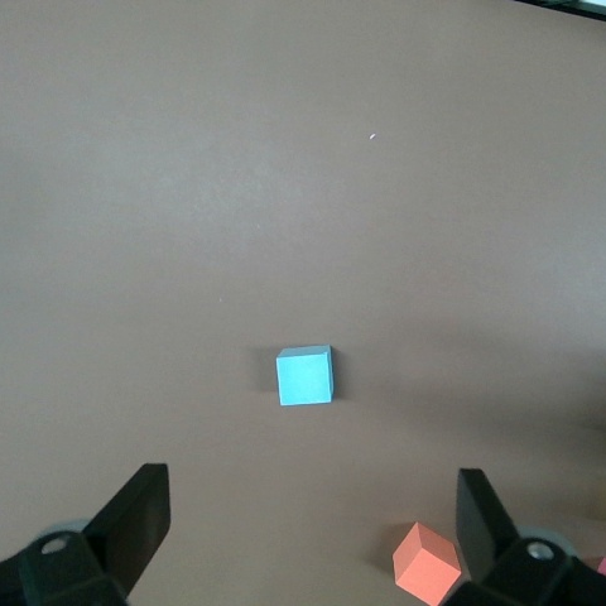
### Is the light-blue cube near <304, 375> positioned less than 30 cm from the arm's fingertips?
no

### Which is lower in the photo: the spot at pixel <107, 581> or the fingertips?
the spot at pixel <107, 581>

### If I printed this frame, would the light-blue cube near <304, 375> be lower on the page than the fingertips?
no

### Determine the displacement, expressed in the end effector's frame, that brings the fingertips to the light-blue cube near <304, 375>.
3.8 cm left, 5.4 cm down, 41.6 cm forward

